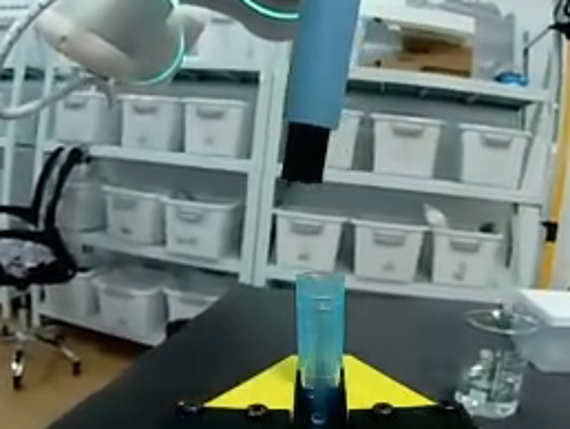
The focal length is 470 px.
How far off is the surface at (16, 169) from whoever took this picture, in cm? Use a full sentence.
The estimated depth of the surface at (16, 169) from the camera is 222 centimetres.
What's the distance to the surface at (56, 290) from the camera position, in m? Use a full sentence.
Along the camera's viewing axis, the surface at (56, 290) is 2.16 metres out.
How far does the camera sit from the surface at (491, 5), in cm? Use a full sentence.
From the viewpoint of this photo, the surface at (491, 5) is 212 centimetres away.
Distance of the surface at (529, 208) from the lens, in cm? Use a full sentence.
From the viewpoint of this photo, the surface at (529, 208) is 202 centimetres away.
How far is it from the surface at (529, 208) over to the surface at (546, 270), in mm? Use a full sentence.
The straight-line distance between the surface at (529, 208) and the surface at (546, 270) is 513 millimetres.
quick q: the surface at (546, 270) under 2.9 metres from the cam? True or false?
true
